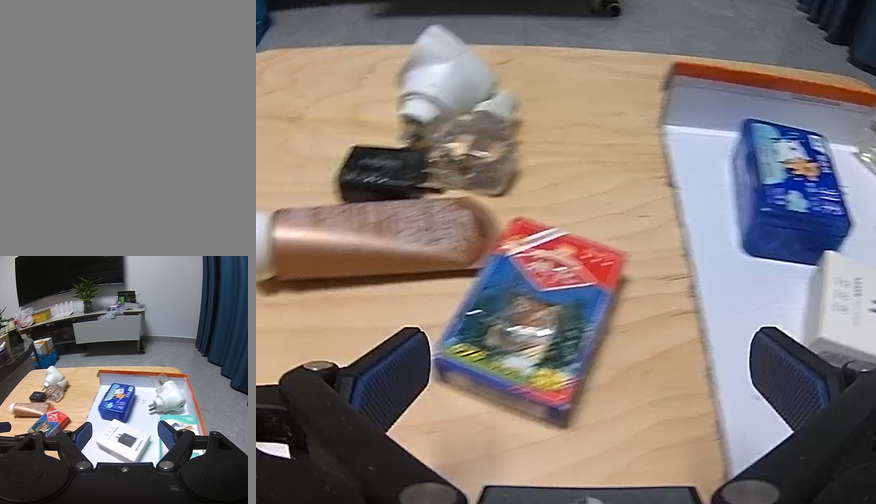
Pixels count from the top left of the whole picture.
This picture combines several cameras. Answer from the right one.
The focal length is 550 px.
estimated depth of the orange-rimmed white tray at <777, 300>	268 mm.
depth excess of the blue tin at <792, 190> over the card box at <533, 322>	49 mm.
closer one (point <578, 429>, the black adapter at <378, 173>)	Point <578, 429>.
spatial distance the card box at <533, 322> to the blue tin at <792, 190>	158 mm.
depth to the copper tube at <367, 237>	245 mm.
point <834, 270> distance to camera	249 mm.
